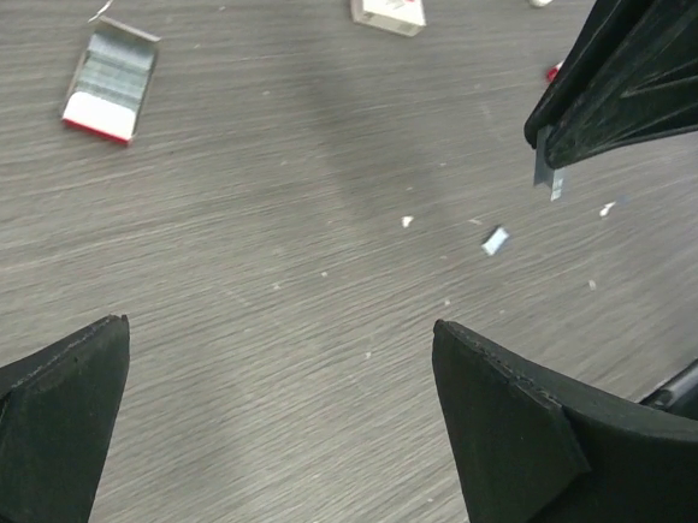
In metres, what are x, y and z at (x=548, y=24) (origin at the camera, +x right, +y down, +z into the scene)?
(0.199, -0.239, 0.551)

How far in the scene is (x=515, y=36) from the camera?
51.5 centimetres

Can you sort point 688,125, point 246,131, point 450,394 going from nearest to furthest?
point 450,394 → point 688,125 → point 246,131

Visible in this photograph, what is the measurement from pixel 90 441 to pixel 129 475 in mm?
140

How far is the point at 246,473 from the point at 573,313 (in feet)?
0.943

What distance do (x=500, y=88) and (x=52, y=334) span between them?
1.346ft

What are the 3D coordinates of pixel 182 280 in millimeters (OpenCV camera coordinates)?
(-91, 10, 275)

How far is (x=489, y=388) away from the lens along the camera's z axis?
0.362 ft

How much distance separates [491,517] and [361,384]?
20.3 cm

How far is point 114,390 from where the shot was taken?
0.130 m

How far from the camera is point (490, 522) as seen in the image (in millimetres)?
110

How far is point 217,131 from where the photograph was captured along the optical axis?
1.039 ft

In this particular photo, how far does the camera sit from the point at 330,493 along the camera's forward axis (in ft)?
0.913

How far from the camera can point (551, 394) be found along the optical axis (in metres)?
0.092

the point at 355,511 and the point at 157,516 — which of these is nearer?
the point at 157,516

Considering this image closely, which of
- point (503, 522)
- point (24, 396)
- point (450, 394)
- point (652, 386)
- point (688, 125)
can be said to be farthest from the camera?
point (652, 386)

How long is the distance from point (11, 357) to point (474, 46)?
43.8 centimetres

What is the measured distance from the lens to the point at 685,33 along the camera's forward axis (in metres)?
0.200

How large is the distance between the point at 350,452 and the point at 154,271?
14.8 centimetres

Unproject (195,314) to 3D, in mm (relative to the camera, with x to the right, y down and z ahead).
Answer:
(-83, 29, 272)

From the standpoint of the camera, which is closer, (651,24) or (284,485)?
(651,24)

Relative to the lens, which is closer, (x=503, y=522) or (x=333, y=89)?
(x=503, y=522)

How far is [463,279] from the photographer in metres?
0.379
